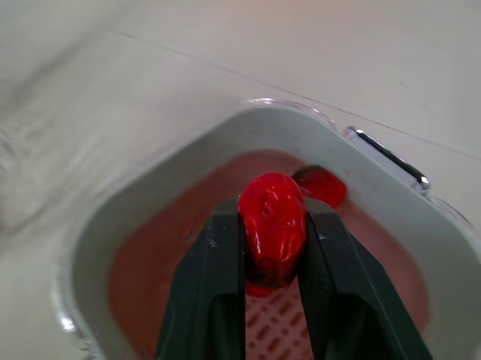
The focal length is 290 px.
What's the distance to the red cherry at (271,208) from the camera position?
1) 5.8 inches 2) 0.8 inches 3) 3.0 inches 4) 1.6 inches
3
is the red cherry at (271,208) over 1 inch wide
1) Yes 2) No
2
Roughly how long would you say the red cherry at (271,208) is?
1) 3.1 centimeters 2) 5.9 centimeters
1
